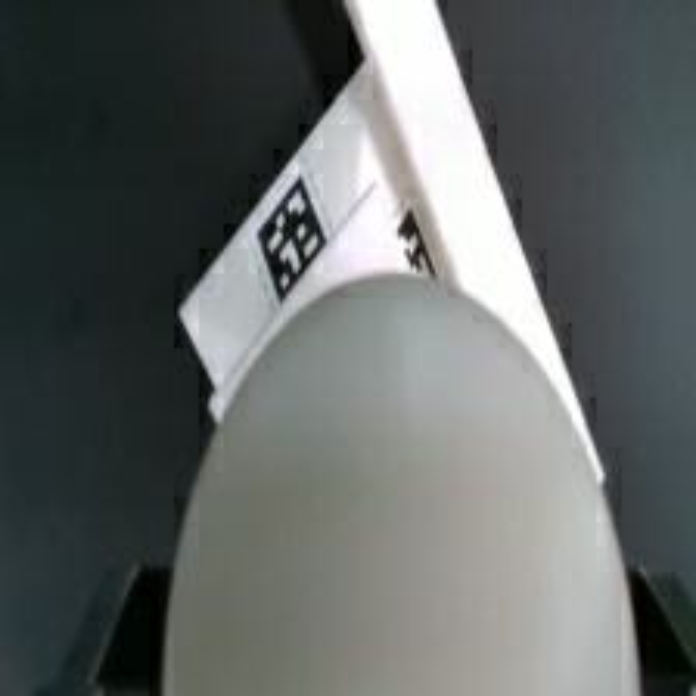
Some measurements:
Input: In this picture, how far from the camera is the spot at <181, 315>? Roughly is fine. Reply in plain English.
Output: Relative to the camera, the spot at <181, 315> sits at a depth of 19 centimetres.
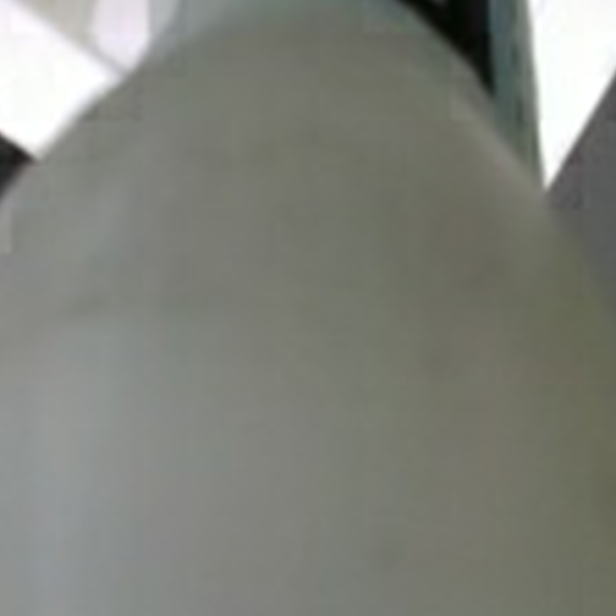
Input: In this picture, how far from the camera is the spot at <2, 96>? Roughly is fine. Reply in plain English.
Output: Relative to the camera, the spot at <2, 96> sits at a depth of 17 centimetres.
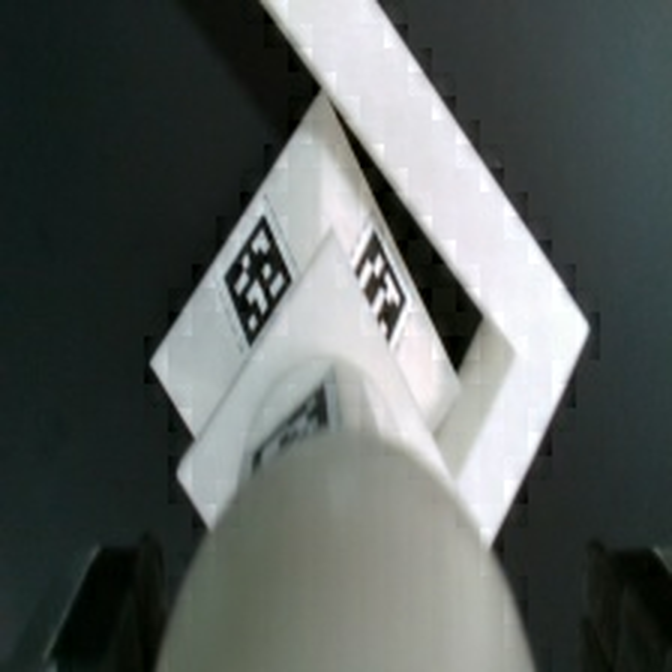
Input: In this picture, how far from the camera is the spot at <172, 355>? Roughly is fine. Reply in plain English.
Output: Relative to the camera, the spot at <172, 355> sits at a depth of 17 centimetres.
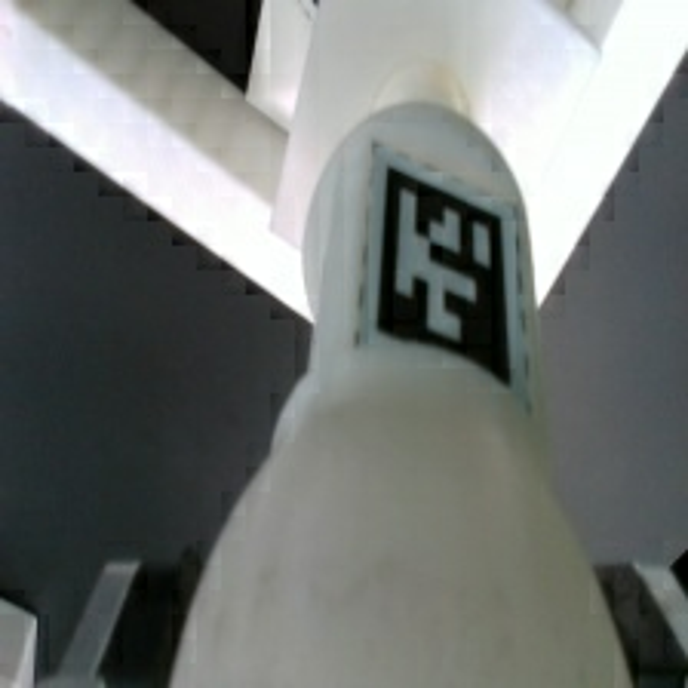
Input: In this picture, how far from the camera is the spot at <213, 339>? Roughly is fine. Reply in plain English.
Output: Relative to the camera, the spot at <213, 339> sits at a depth of 23 centimetres.
